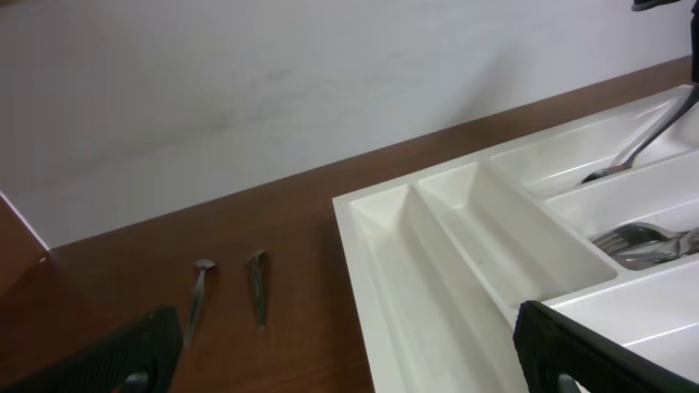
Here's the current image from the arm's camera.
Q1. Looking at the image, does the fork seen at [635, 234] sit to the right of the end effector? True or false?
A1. True

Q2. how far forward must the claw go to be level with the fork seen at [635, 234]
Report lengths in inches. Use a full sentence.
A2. Depth-wise, along the approach, the fork seen at [635, 234] lies in front of the fingers by 7.2in.

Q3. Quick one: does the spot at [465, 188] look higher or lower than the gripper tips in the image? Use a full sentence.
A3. In the image, the spot at [465, 188] appears higher than the gripper tips.

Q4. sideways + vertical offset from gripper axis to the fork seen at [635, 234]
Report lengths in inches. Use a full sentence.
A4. To line the gripper up with the fork seen at [635, 234] in its own frame, it should move 9.5in right and 3.4in down.

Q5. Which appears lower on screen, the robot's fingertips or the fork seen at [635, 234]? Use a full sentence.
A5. The robot's fingertips are lower in the image.

